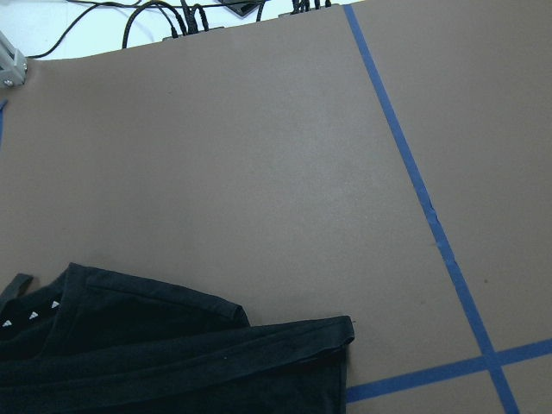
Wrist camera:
Estimate, in the real 3D scene, the distance from pixel (x=486, y=309) to pixel (x=124, y=84).
41.1cm
Depth-wise, pixel (x=355, y=311) or pixel (x=62, y=154): which comes first?
pixel (x=355, y=311)
How much is the distance from pixel (x=62, y=154) to pixel (x=355, y=311)?
31.9cm
